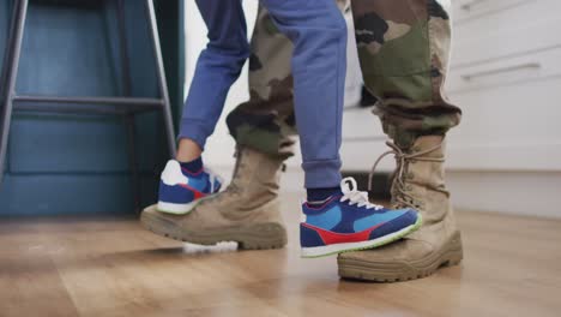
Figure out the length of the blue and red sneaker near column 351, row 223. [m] 0.20
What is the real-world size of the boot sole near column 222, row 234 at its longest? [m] 0.29
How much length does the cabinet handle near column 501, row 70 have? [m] 0.22
